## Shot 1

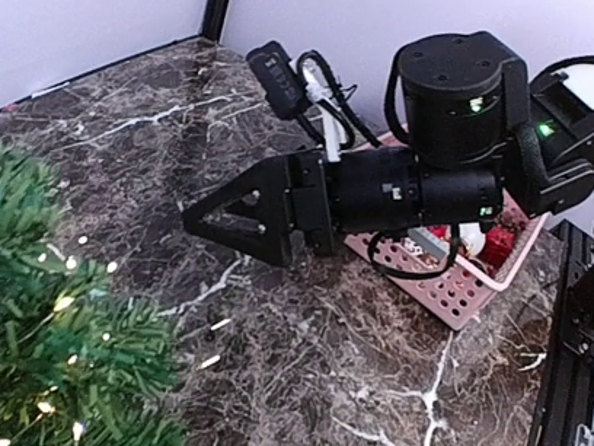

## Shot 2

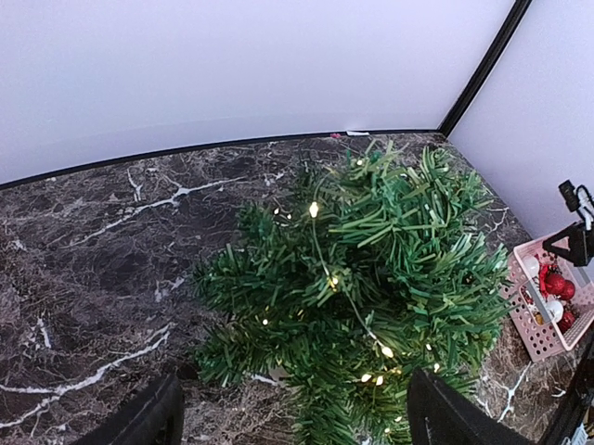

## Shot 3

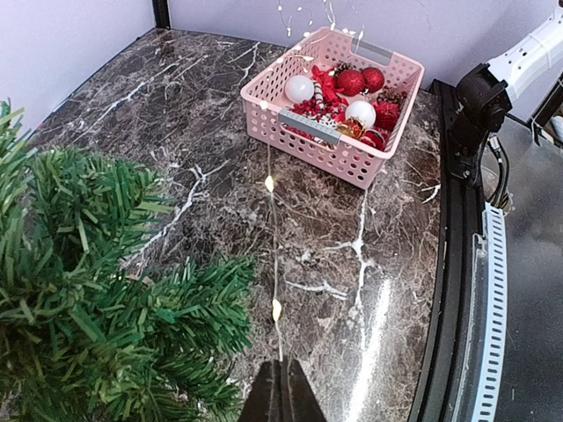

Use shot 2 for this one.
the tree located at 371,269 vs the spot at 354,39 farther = spot at 354,39
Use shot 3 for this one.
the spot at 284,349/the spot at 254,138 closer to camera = spot at 284,349
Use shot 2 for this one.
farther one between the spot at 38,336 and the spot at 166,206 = spot at 166,206
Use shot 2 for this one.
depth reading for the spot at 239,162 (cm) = 51.7
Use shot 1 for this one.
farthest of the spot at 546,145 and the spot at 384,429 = spot at 384,429
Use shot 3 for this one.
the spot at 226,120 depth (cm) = 45.7
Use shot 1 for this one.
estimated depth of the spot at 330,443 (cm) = 36.1
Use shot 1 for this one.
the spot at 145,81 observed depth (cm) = 68.1
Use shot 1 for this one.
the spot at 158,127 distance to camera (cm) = 60.4
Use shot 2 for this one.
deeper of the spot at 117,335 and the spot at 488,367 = spot at 488,367
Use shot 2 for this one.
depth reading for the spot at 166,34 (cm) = 36.1
